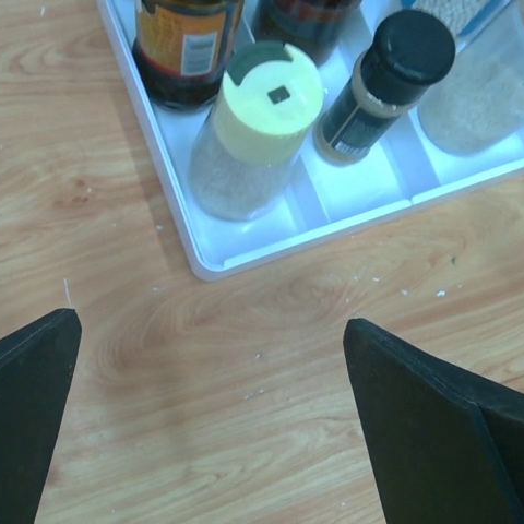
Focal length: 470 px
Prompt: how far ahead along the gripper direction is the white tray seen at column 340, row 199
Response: Roughly 15.8 cm.

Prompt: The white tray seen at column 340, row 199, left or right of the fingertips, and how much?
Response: 8.4 cm right.

